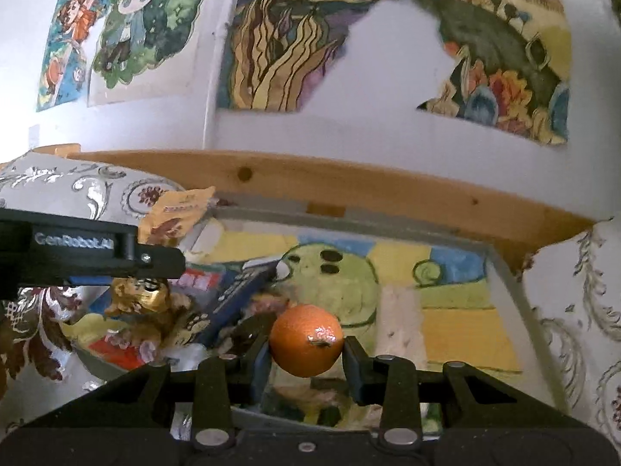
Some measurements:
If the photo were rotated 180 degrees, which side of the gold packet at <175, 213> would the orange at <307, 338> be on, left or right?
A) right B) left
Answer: B)
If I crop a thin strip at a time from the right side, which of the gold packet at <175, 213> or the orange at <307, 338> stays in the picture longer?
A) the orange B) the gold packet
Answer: B)
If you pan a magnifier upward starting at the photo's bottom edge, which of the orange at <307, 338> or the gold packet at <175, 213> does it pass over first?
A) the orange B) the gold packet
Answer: A)
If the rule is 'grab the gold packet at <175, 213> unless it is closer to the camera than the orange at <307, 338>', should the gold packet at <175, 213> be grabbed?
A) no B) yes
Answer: B)
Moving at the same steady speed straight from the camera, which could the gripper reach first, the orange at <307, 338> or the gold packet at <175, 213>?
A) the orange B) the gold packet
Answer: A)
